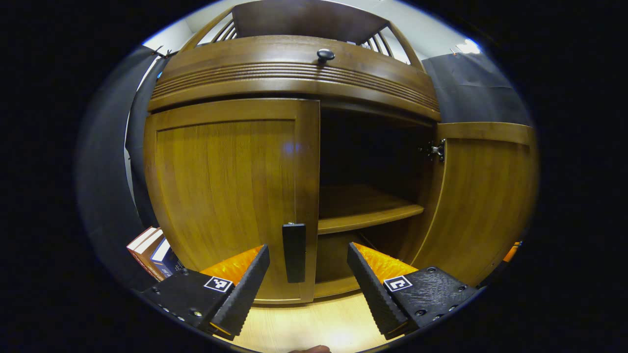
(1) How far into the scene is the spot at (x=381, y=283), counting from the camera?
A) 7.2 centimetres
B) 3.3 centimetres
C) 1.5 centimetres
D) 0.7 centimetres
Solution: A) 7.2 centimetres
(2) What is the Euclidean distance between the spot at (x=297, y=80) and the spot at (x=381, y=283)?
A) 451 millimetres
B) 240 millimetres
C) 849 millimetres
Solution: B) 240 millimetres
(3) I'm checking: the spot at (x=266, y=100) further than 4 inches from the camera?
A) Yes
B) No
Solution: A) Yes
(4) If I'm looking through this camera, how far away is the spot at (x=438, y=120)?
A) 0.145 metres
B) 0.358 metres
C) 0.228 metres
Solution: C) 0.228 metres
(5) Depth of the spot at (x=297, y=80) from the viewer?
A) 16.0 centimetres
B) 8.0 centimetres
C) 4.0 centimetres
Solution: A) 16.0 centimetres
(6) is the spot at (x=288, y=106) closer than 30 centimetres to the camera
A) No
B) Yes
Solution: B) Yes
